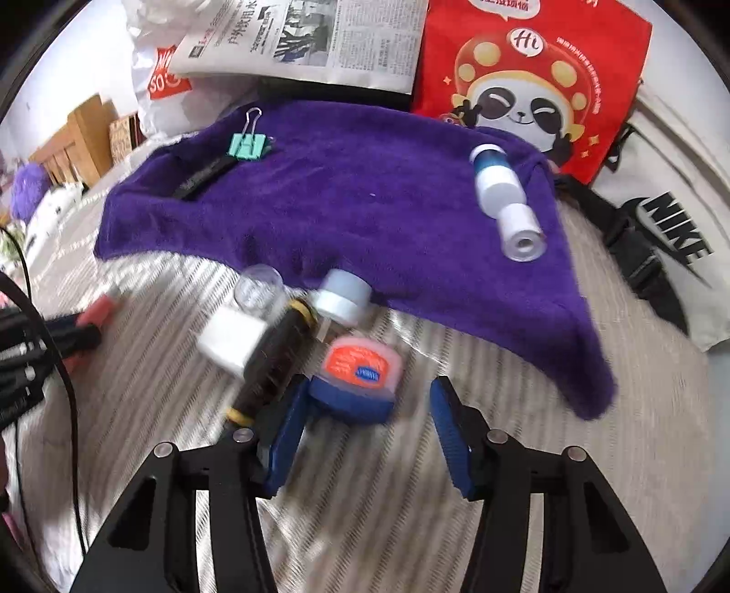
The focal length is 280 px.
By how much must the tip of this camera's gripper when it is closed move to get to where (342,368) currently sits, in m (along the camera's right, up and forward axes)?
(-0.013, 0.013, -0.018)

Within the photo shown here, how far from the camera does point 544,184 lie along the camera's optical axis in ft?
0.607

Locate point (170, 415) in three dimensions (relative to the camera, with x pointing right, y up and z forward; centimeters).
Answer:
(-10.1, -5.3, 10.8)

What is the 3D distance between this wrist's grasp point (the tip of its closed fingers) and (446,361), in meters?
0.039

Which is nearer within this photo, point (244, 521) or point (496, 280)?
point (244, 521)

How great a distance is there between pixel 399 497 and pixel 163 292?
179mm

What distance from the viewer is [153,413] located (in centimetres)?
10.7

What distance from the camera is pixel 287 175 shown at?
0.207m

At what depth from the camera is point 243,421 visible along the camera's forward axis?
0.095m

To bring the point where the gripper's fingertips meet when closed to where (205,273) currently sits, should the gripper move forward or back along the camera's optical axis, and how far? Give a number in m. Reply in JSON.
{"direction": "forward", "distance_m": 0.025}

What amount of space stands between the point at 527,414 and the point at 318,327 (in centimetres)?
11.5

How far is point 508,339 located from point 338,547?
128 mm

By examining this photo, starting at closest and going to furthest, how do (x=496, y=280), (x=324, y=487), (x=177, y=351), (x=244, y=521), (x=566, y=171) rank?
(x=244, y=521) < (x=324, y=487) < (x=177, y=351) < (x=496, y=280) < (x=566, y=171)

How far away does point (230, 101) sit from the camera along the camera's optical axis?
0.271 metres

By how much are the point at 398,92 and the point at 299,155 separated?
4.96 inches

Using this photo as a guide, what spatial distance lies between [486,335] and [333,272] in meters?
0.085

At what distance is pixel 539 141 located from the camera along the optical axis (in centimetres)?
21.9

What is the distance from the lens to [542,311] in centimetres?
11.2

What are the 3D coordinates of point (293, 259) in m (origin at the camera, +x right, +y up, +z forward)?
(-0.039, 0.025, 0.135)

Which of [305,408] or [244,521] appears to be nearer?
[244,521]

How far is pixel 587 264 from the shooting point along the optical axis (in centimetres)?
19.1

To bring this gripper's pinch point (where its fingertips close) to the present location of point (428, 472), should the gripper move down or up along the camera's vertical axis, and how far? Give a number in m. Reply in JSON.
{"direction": "down", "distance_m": 0.035}

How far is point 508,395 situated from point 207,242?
189 mm

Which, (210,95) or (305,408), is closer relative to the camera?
(305,408)

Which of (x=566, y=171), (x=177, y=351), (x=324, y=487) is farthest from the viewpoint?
(x=566, y=171)

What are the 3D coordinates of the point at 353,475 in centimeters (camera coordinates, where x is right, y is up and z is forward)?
(-0.7, -7.0, 10.5)

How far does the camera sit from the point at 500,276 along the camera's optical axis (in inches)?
6.46
